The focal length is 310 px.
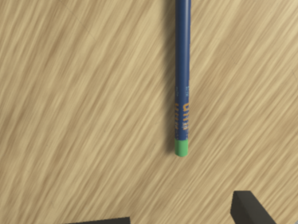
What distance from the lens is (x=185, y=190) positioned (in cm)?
25.2

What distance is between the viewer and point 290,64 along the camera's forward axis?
22.0cm

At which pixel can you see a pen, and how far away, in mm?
(182, 48), 201 mm

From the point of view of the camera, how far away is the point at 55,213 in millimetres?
252

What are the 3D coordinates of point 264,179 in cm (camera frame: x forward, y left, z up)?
(25.3, -9.5, -5.6)

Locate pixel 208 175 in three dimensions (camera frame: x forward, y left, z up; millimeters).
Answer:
(248, -48, -51)

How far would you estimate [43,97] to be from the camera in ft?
0.707

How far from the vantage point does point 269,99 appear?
0.228 metres

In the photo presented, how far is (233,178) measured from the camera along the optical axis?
251 millimetres

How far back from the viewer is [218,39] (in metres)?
0.210

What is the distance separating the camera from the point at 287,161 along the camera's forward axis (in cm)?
24.8
